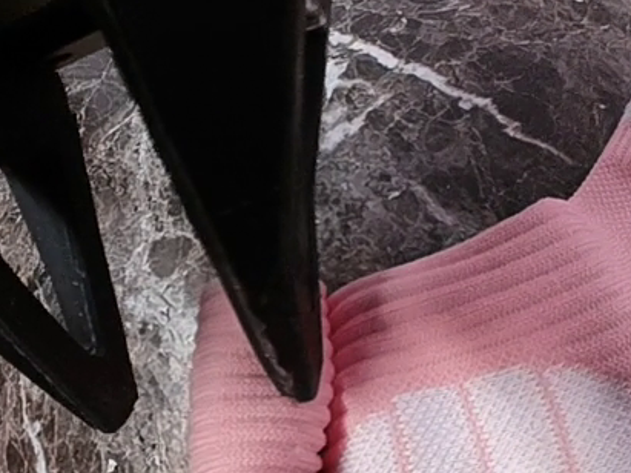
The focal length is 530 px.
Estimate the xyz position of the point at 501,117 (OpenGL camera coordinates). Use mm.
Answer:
(52, 33, -139)

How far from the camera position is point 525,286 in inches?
3.85

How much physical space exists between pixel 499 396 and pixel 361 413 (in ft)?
0.086

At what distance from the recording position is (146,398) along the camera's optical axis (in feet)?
0.442

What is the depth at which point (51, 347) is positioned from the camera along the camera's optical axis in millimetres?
81

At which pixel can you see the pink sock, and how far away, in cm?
[492, 400], 8.9 cm

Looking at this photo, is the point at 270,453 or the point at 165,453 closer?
the point at 270,453

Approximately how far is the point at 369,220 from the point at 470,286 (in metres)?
0.042

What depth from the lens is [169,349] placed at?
0.141 meters

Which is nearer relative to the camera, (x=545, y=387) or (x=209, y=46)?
(x=209, y=46)

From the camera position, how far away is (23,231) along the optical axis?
0.679 ft

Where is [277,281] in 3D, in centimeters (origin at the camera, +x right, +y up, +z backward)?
(-0.5, -0.6, -6.9)

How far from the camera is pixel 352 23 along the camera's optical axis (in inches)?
7.39

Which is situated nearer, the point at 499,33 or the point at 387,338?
the point at 387,338

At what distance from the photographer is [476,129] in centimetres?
14.0

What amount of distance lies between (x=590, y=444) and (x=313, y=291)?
5.5 centimetres

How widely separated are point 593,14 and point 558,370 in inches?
4.77

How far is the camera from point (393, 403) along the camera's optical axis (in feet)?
0.313
